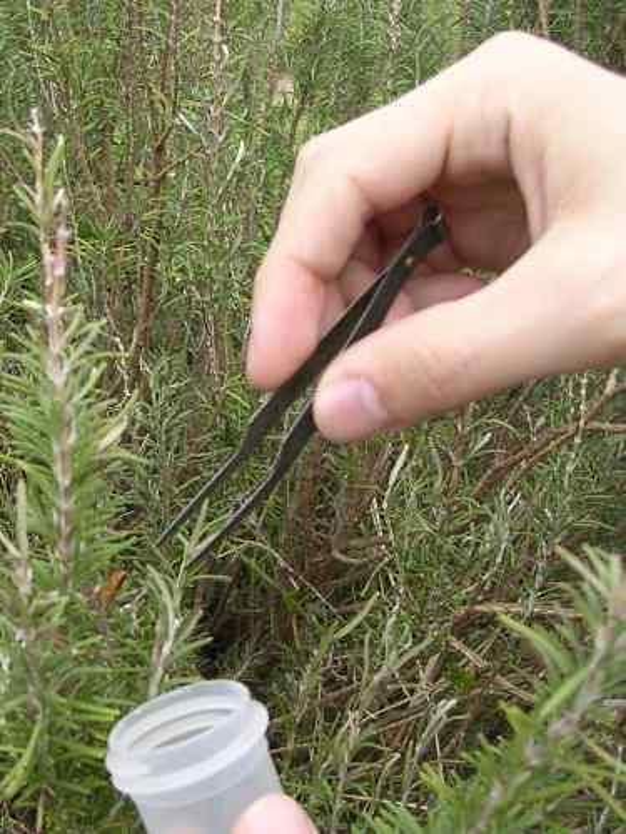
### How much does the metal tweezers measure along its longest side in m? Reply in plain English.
Around 0.089 m, longest side.

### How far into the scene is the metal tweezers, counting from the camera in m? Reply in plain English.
Somewhere near 0.350 m.

